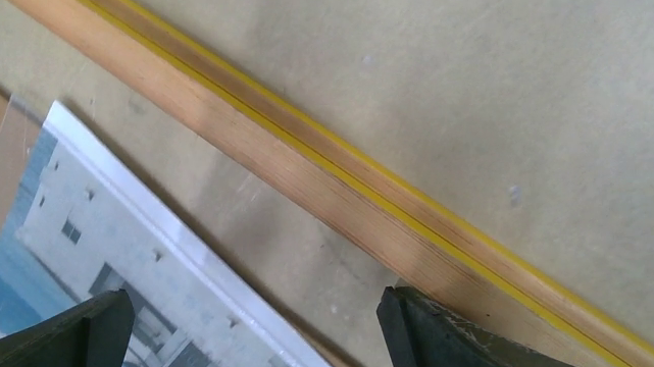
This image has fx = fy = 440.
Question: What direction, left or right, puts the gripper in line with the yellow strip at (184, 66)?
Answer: Left.

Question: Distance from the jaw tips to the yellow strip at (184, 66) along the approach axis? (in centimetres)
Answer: 6.1 centimeters.

